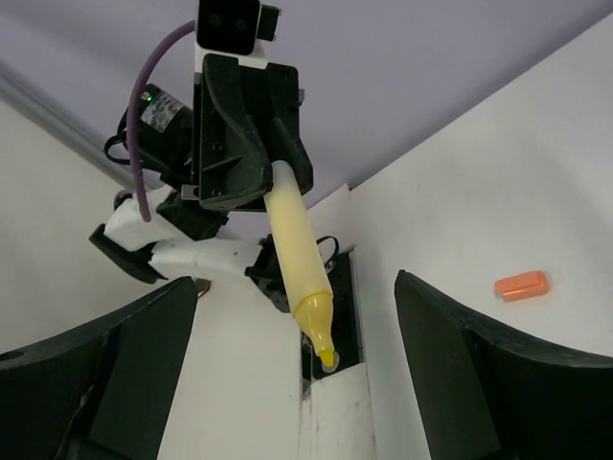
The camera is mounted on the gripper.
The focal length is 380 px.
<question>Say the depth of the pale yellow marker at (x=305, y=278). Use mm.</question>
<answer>It's roughly 153 millimeters from the lens.</answer>
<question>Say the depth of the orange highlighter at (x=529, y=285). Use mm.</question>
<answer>It's roughly 356 millimeters from the lens.</answer>
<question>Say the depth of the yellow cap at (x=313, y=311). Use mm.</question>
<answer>It's roughly 145 millimeters from the lens.</answer>
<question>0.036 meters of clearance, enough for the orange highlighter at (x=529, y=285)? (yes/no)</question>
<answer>Yes.</answer>
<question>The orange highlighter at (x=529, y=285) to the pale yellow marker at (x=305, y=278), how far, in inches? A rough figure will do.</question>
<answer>The distance is about 12 inches.</answer>
